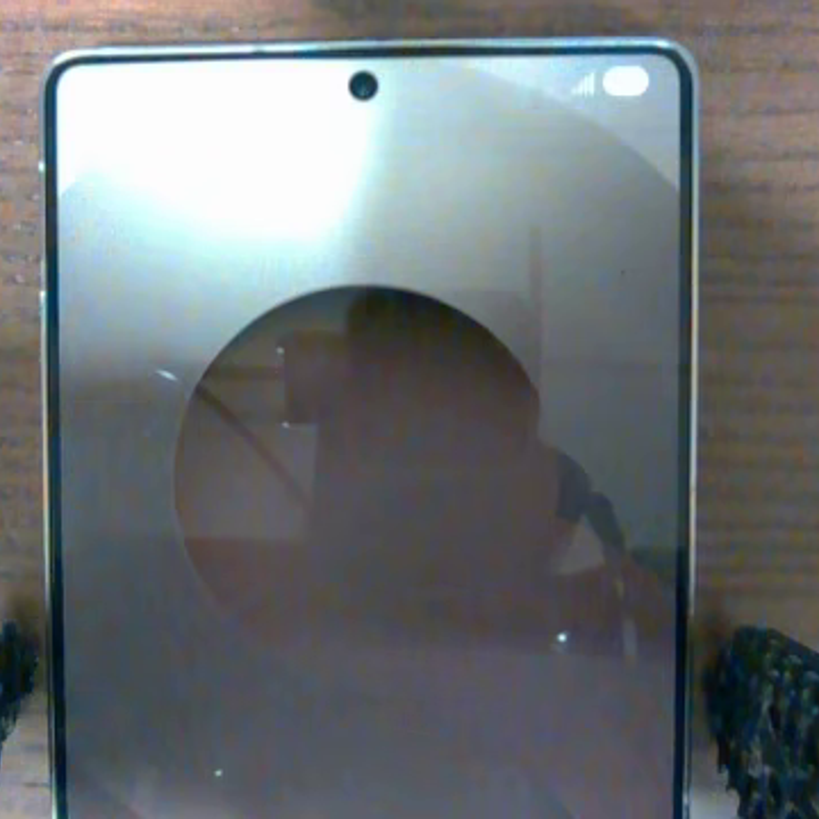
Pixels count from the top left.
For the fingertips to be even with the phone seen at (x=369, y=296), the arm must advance 12 millimeters.
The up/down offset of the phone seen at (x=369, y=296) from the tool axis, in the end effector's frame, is 46 millimeters up.
